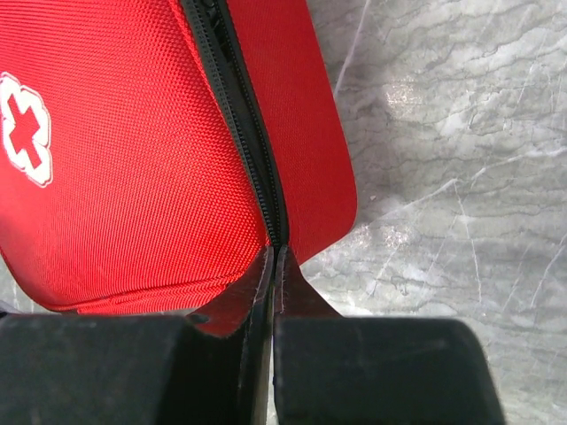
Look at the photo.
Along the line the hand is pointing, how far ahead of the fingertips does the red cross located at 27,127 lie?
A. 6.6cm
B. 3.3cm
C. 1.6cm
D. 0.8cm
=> A. 6.6cm
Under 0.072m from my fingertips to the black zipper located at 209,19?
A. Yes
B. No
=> B. No
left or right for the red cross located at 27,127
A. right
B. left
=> B. left
